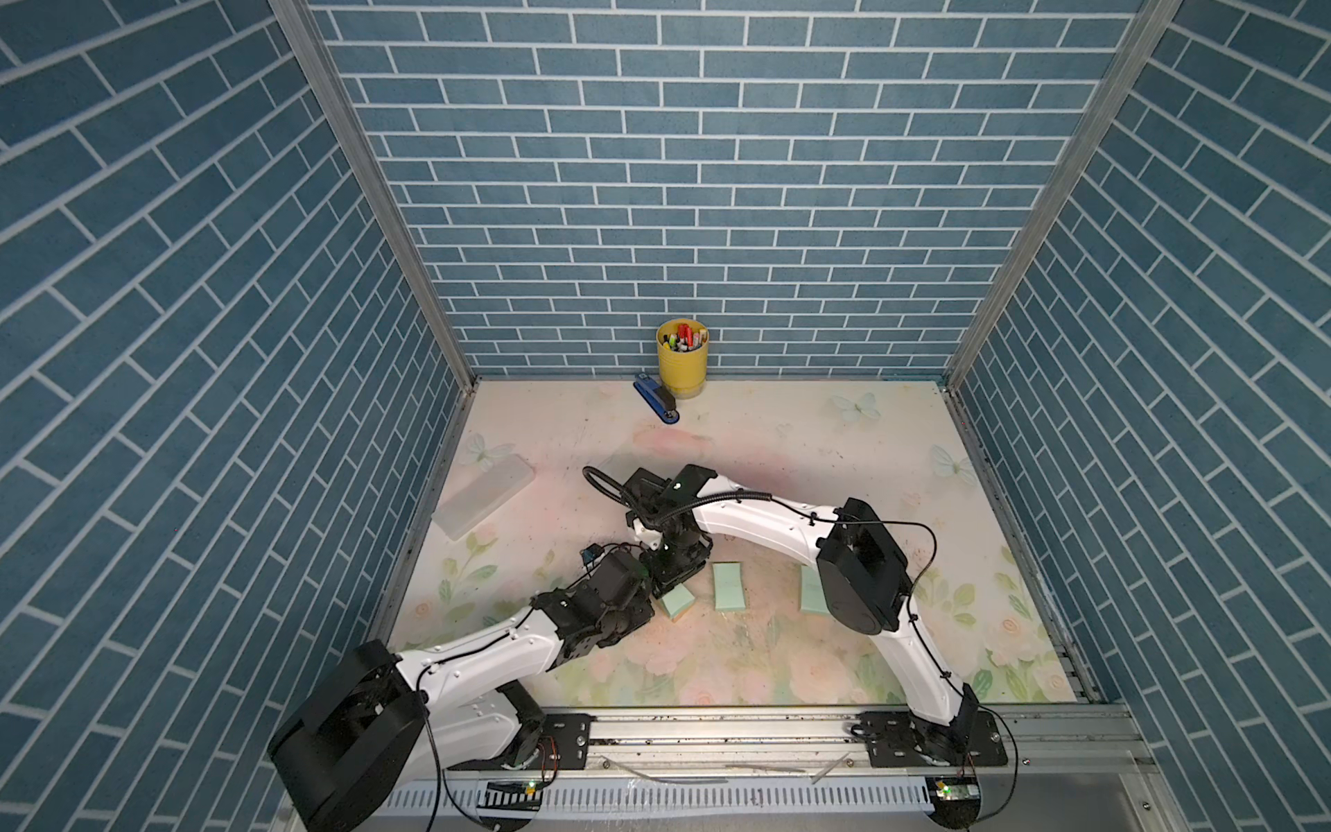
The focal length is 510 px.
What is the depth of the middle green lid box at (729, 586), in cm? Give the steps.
Edge pixels: (729, 560), (729, 611)
Actual size ~ 8.6 cm
Size in the image = 611 - 560 = 51 px
Distance from the camera = focal length * actual size / size in the image = 510 * 8.6 / 51 = 86.0 cm
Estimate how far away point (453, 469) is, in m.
1.073
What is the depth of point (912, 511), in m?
1.019
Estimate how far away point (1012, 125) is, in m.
0.838
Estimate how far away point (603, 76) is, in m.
0.777
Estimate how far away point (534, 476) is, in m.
1.051
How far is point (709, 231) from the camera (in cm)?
98.0
